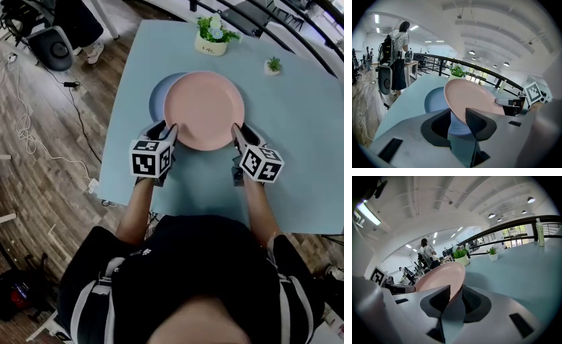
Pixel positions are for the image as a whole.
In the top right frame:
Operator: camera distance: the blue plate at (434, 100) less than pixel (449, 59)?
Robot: yes
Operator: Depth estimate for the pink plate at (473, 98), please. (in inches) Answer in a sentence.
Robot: From where the picture was taken, the pink plate at (473, 98) is about 6.6 in away.
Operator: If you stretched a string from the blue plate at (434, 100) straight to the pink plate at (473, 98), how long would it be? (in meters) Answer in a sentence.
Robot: The 3D distance between the blue plate at (434, 100) and the pink plate at (473, 98) comes to 0.159 m.
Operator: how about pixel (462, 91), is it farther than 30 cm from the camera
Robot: no
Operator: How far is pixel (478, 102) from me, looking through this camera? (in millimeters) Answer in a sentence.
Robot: Pixel (478, 102) sits 170 mm from the camera.
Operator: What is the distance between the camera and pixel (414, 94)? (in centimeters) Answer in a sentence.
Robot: Relative to the camera, pixel (414, 94) sits at a depth of 21.2 cm.
